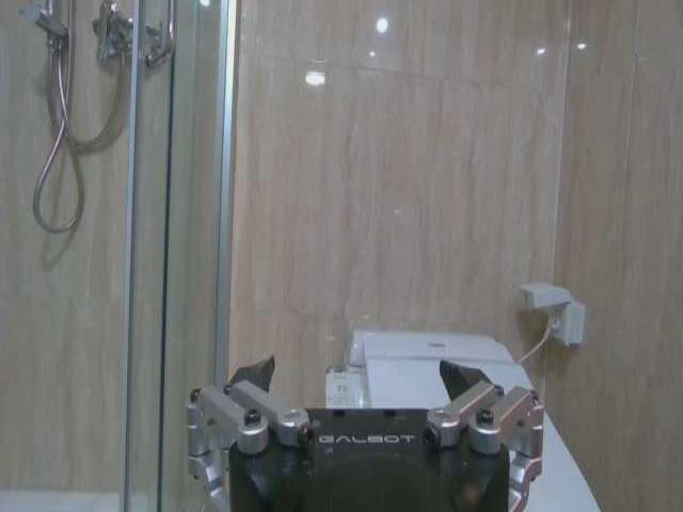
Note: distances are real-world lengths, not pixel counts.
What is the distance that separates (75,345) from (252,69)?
0.767m

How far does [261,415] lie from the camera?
0.406ft

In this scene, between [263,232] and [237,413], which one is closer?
[237,413]

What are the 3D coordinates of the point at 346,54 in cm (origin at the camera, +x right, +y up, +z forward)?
(0.1, 46.8, 103.8)

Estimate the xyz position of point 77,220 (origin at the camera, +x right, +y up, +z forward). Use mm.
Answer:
(-755, 90, 968)

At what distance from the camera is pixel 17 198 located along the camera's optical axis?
0.954m

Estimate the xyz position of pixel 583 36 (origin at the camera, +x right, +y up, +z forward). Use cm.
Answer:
(73.9, 52.9, 107.1)

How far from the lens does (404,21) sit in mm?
1055

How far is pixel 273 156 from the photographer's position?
1.021 m

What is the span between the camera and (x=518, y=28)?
1087 millimetres

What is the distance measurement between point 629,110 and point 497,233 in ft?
1.300

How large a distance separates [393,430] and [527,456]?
67 millimetres

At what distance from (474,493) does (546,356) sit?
117.9 cm

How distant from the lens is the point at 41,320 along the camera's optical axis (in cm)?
95.2

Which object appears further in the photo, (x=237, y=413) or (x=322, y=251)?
(x=322, y=251)

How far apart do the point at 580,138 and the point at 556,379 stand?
0.570 metres

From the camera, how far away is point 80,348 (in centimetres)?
96.1

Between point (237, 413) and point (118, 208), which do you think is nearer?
point (237, 413)

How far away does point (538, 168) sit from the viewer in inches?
42.82

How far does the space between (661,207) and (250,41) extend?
3.643ft

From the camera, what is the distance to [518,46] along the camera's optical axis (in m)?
1.086
